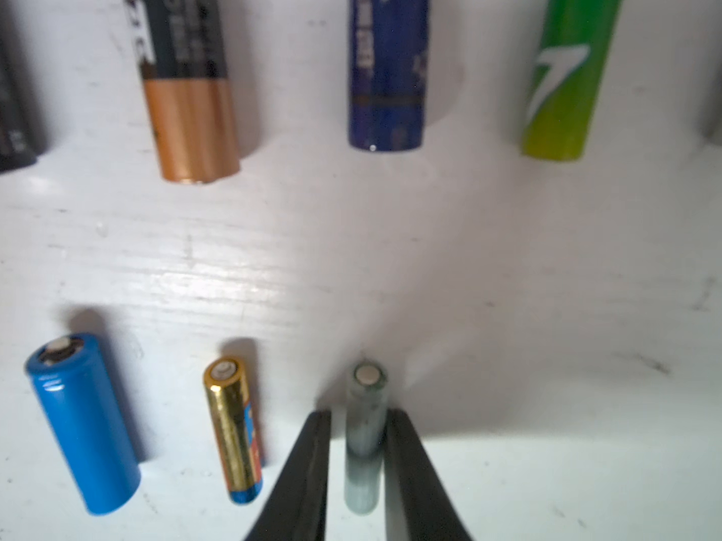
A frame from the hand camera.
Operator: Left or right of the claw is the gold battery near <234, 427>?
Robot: Left.
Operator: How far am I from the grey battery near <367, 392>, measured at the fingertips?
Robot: Approx. 2.2 centimetres.
